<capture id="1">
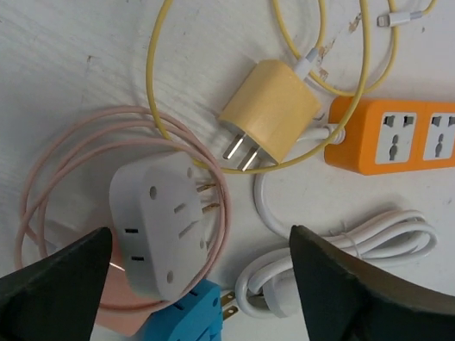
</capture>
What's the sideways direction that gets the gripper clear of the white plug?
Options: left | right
right

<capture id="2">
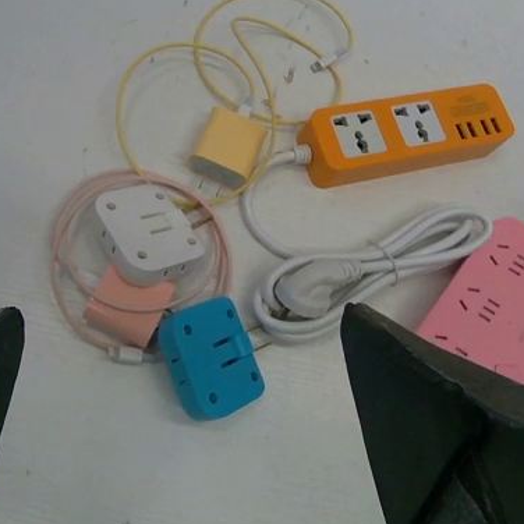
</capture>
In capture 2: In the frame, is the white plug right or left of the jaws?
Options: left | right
left

